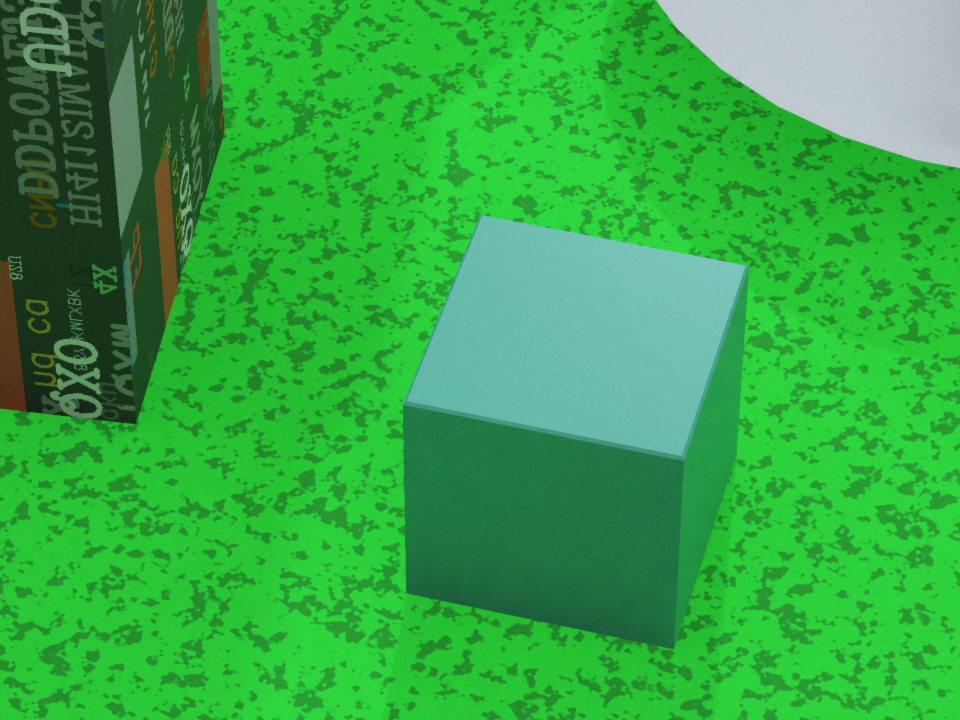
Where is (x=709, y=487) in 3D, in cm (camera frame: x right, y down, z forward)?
(4.3, 2.4, 75.6)

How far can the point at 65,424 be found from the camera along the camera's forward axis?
2.602ft

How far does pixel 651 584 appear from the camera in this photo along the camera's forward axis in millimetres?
740

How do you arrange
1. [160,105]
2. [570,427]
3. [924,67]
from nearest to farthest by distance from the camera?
[570,427]
[160,105]
[924,67]

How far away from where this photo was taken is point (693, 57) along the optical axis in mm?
871

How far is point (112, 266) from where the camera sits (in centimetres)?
76.2

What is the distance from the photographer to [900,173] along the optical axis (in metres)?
0.845

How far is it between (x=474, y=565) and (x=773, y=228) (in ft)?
0.401

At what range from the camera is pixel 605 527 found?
733 millimetres

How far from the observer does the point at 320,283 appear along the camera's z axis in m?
0.821

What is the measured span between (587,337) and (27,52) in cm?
11.4

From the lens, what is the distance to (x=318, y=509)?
2.549ft

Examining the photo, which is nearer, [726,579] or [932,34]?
[726,579]

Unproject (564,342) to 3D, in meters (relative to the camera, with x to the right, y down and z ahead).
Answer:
(0.015, -0.003, 0.736)

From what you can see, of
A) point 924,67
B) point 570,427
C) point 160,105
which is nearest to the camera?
point 570,427

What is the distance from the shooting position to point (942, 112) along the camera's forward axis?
84.9 centimetres

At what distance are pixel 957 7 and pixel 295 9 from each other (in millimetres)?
144

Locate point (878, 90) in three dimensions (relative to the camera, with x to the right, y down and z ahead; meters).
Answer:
(0.084, -0.057, 0.853)

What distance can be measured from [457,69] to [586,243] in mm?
124

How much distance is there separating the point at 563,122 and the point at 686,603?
14.0 centimetres

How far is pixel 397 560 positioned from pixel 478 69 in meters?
0.143

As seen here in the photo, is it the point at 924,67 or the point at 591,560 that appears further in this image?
the point at 924,67
